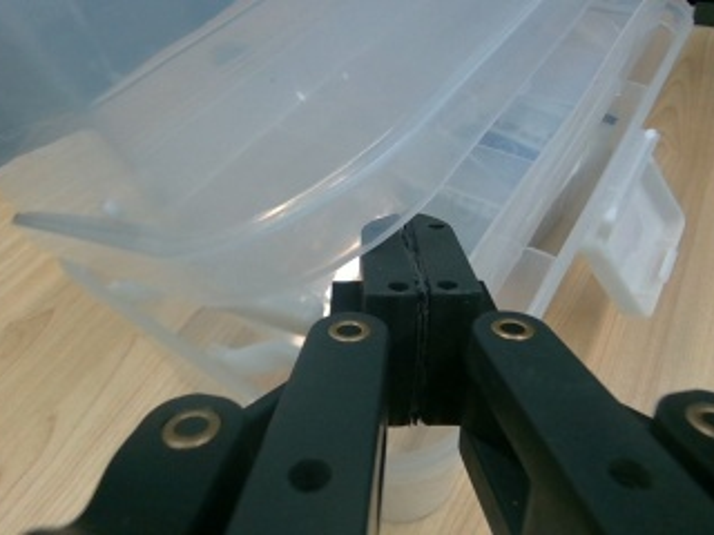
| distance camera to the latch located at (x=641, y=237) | 0.226 m |
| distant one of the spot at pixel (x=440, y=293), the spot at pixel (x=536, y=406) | the spot at pixel (x=440, y=293) |
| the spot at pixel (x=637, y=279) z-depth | 0.216 m |
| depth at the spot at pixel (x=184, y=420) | 0.062 m |
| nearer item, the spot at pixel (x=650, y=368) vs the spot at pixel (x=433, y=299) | the spot at pixel (x=433, y=299) |
